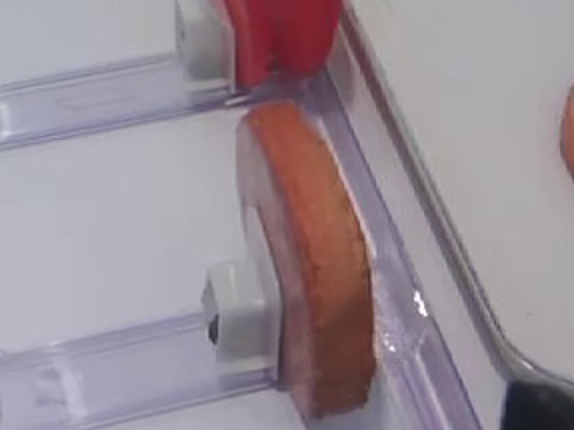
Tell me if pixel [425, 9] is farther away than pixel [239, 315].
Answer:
yep
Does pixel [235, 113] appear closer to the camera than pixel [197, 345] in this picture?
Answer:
nope
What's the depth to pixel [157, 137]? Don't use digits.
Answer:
forty centimetres
